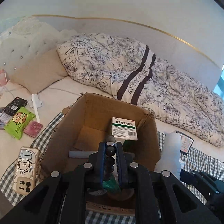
Comparing how far the box at 96,110 and the flowered quilt at 130,68 are from the camera, the farther is the flowered quilt.
Out of the phone at 26,168 and pixel 85,47, the one further from the camera is pixel 85,47.
Depth-wise, pixel 163,138 exceeds pixel 130,142 by 13.5 centimetres.
Pixel 48,155 is at a depth of 15.2 centimetres.
The Euclidean distance from the flowered quilt at 130,68 to pixel 25,63 measures 84.3 centimetres.
Between pixel 25,63 and pixel 168,157, the more distant from the lens is pixel 25,63.
Measured from the camera, pixel 121,88 is 57.3 centimetres away.
